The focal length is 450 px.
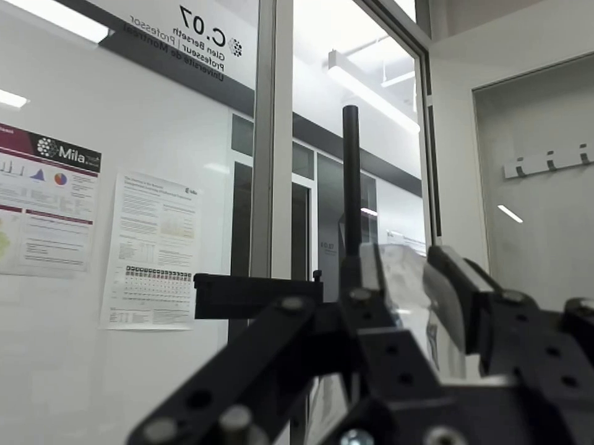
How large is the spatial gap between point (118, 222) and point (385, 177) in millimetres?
2678

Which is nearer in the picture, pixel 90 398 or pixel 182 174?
pixel 90 398

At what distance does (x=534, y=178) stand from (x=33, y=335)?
91.90 inches

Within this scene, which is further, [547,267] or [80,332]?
[80,332]

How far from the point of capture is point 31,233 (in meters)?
2.133

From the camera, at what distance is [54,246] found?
7.211 ft

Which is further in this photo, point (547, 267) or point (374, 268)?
point (547, 267)

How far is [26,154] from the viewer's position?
215.7 cm

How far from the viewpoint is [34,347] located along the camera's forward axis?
6.798 ft

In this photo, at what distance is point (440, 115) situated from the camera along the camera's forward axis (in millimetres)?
2341

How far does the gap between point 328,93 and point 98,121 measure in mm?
1976

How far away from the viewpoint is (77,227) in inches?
90.11

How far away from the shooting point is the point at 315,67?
370.0 cm

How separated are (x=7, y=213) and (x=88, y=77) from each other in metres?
0.819

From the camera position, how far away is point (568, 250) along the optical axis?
5.929 feet

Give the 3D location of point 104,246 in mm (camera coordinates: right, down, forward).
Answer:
(-983, 122, 2378)

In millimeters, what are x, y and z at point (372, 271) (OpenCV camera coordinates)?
(24, 15, 141)

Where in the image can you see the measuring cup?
(408, 285)
